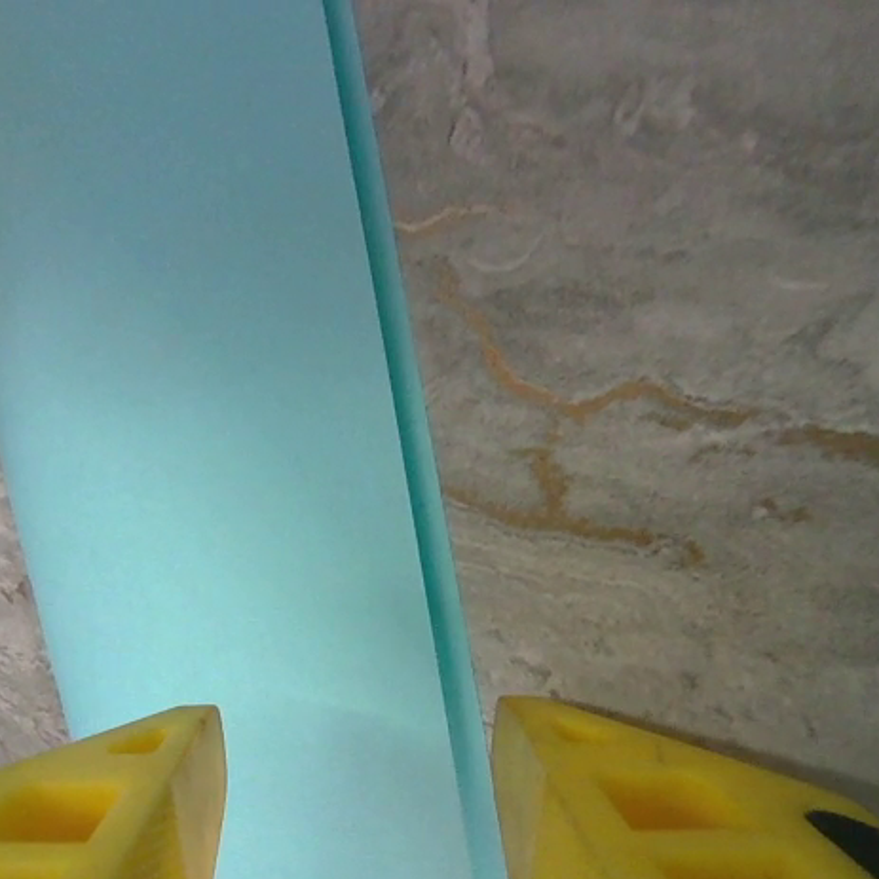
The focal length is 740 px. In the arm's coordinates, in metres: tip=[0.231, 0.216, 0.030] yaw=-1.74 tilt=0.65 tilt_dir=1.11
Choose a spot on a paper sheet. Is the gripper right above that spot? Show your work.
Paper sheet: at (200, 420)
Spot straight below the gripper: (428, 677)
Error right in the picture: about -0.041 m
Error up in the picture: about 0.034 m
Picture right, in the arm's axes = (cos(yaw), sin(yaw)) = (cos(-1.74), sin(-1.74)) = (-0.168, -0.986)
Picture up, in the arm's axes = (-sin(yaw), cos(yaw)) = (0.986, -0.168)
Move = error right * picture right + error up * picture up = -0.041 * (-0.168, -0.986) + 0.034 * (0.986, -0.168) = (0.040, 0.035) m
Target = tip + move = (0.231, 0.216) + (0.040, 0.035) = (0.271, 0.251) m
Length of the move = sqrt(0.040^2 + 0.035^2) = 0.053 m
Lined up (within 0.02 m)? 0.053 >= 0.02, so no
